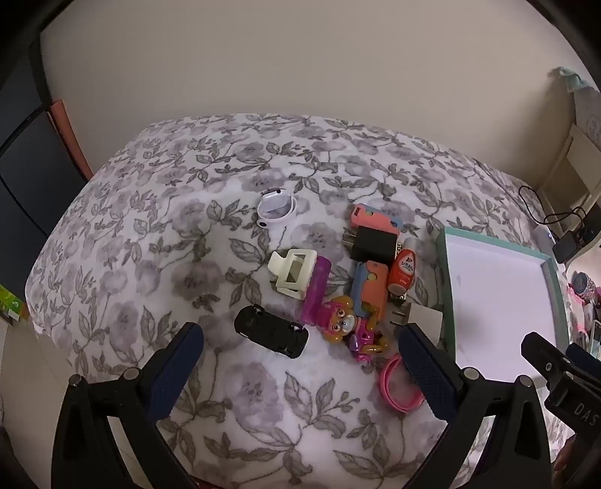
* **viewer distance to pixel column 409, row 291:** 0.262 metres.
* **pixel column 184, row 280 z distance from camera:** 0.276 metres.
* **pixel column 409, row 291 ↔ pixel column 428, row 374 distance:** 0.208 metres.
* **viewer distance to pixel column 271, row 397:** 0.204 metres.
